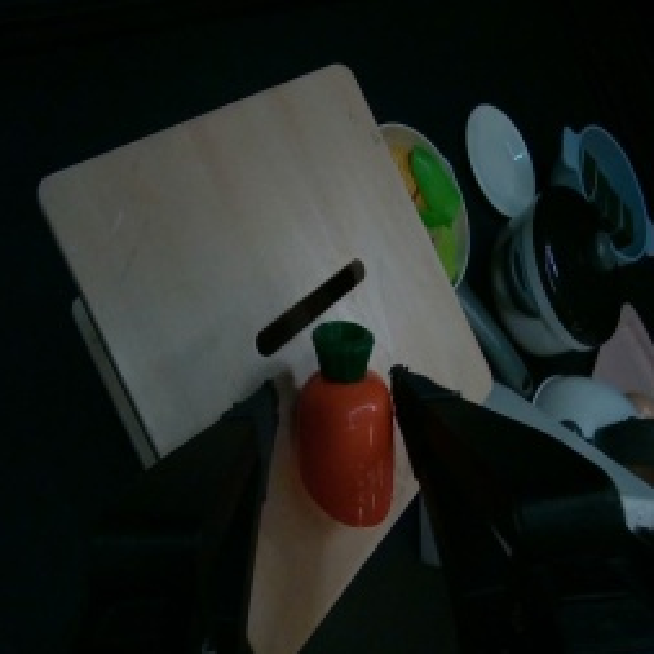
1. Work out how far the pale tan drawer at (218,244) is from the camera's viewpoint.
~15.9 cm
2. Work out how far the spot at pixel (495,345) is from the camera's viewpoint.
~33.9 cm
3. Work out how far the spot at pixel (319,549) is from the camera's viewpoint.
~15.0 cm
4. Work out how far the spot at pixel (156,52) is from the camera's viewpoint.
~29.7 cm
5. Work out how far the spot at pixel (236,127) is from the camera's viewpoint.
~17.1 cm
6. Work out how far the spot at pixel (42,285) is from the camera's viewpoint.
~23.6 cm
